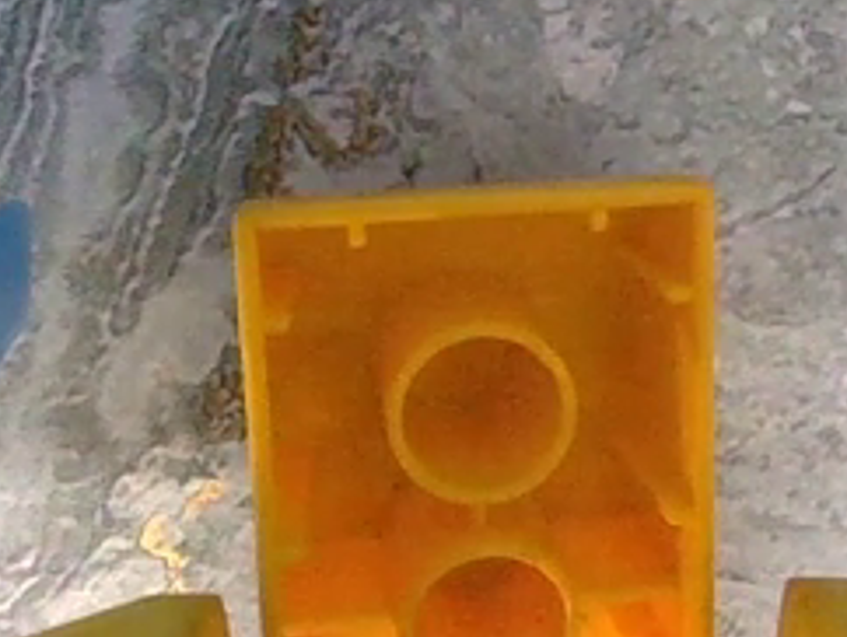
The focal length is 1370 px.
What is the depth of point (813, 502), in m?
0.122
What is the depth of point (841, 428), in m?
0.121
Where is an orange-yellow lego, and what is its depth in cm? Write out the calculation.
Position in the image: (477, 362)
Endpoints: (260, 577), (708, 577)
Span in the image = 708 - 260 = 448 px
True span ≈ 3.0 cm
Distance from the camera = focal length · true span / span in the image = 1370 · 3.0 / 448 = 9.2 cm
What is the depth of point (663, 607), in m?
0.096
